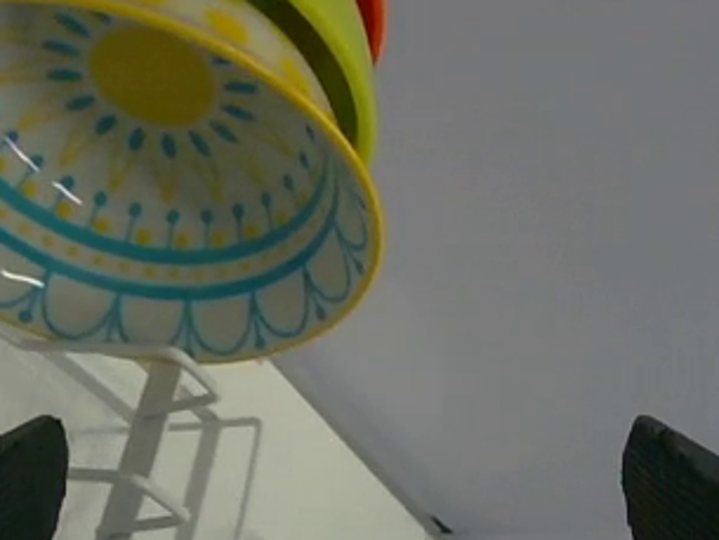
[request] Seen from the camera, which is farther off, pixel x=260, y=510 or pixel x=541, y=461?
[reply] pixel x=541, y=461
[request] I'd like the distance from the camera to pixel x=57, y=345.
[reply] 24.8 cm
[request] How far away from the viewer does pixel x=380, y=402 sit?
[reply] 88.2 cm
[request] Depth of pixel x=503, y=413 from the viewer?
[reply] 86.5 cm
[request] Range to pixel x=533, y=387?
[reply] 81.9 cm
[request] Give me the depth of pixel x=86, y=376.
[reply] 51.8 cm
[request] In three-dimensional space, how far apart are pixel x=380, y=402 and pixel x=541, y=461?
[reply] 18.9 cm
